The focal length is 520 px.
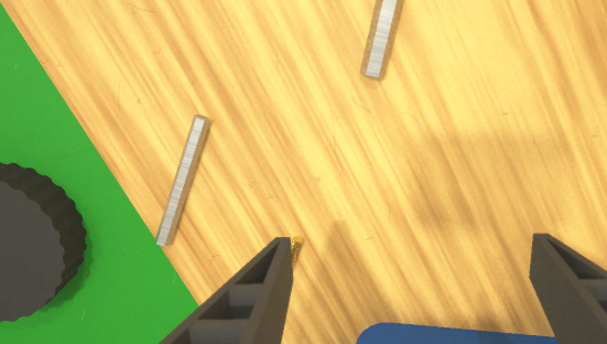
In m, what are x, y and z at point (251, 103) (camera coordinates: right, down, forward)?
(-0.018, -0.025, 0.191)

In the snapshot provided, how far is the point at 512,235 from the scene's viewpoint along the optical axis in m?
0.198

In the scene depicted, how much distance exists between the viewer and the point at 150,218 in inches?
8.17

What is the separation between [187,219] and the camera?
20.6 centimetres

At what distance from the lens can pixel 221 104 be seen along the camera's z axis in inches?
7.55

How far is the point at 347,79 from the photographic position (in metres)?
0.185

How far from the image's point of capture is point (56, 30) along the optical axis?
0.189 meters

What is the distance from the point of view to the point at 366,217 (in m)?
0.201

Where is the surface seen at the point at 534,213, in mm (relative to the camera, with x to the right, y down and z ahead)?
(90, 16, 195)

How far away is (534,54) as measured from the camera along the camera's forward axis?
0.177 m

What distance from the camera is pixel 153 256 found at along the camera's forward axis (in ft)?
0.699
